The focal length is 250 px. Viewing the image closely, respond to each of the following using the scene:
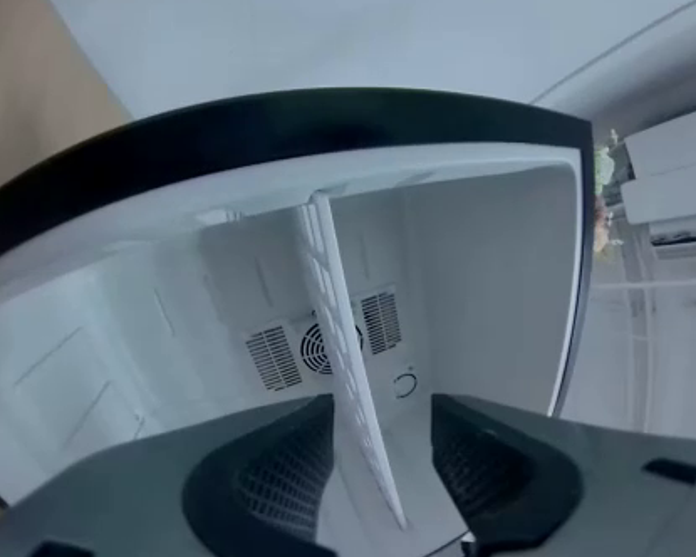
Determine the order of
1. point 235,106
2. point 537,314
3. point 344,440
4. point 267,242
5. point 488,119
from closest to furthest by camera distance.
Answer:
point 235,106 → point 488,119 → point 537,314 → point 267,242 → point 344,440

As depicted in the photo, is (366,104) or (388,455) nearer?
(366,104)

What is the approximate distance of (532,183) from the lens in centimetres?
13.9

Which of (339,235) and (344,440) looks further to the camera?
(344,440)

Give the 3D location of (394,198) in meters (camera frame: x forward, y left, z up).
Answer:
(0.305, -0.058, 0.101)

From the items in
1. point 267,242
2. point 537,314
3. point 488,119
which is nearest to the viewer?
point 488,119

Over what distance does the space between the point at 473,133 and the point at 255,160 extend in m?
0.09

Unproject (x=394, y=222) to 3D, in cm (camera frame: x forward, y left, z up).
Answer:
(31.5, -5.9, 7.3)

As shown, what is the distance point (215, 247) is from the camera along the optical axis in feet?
0.87

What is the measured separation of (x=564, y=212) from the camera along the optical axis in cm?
12.5

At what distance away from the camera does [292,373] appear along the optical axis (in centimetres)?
32.4

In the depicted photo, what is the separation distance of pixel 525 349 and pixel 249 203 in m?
0.24

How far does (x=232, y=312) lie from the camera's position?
0.29 metres

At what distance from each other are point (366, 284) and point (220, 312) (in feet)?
0.59

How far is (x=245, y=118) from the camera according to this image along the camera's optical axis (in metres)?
0.07

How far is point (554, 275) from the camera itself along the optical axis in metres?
0.14

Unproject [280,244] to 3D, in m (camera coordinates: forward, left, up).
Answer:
(0.285, 0.076, 0.039)

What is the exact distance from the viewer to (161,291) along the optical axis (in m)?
0.26

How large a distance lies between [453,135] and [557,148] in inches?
3.23

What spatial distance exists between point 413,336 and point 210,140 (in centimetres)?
35.2

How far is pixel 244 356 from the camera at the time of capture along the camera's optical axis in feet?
0.99

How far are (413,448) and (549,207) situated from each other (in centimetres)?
36.0

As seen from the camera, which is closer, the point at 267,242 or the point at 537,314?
the point at 537,314
